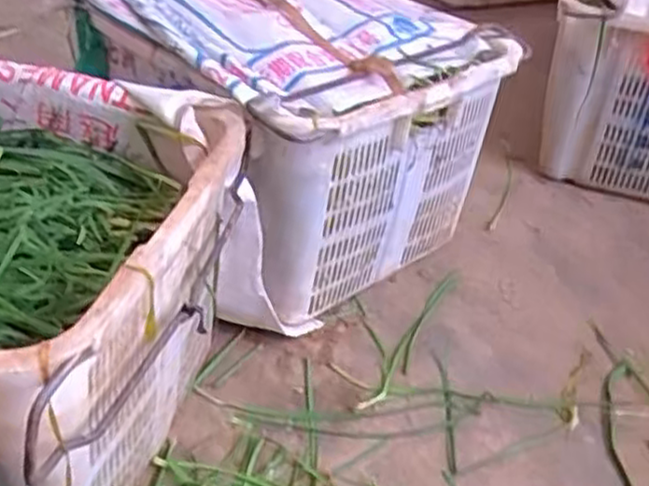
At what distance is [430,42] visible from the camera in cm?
111.5

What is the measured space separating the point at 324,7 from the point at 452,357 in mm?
549

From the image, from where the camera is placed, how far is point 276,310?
3.384ft

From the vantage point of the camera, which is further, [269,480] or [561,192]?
[561,192]

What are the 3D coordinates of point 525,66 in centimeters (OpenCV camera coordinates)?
(44.8, -39.5, 169.0)

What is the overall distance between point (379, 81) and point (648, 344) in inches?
23.09

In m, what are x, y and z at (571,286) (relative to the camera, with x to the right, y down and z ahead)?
(0.410, 0.073, 1.277)

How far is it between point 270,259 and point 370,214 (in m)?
0.162

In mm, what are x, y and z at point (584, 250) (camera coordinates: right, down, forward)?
(460, 13, 1359)

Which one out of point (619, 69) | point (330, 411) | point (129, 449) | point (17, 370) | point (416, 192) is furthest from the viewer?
point (619, 69)

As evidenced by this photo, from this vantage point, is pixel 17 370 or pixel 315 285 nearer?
pixel 17 370

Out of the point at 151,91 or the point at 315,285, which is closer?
the point at 151,91

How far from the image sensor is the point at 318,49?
3.384ft

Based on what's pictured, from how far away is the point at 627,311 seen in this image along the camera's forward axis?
1236 millimetres

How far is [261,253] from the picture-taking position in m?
0.958

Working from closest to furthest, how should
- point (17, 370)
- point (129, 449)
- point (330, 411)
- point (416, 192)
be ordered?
point (17, 370), point (129, 449), point (330, 411), point (416, 192)

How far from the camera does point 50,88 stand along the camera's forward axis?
0.895m

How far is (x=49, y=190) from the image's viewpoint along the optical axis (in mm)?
844

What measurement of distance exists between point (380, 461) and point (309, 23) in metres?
0.602

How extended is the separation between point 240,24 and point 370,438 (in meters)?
0.591

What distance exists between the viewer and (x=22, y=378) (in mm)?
529

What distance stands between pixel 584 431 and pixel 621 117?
756 millimetres

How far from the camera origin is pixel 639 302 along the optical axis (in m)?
1.268
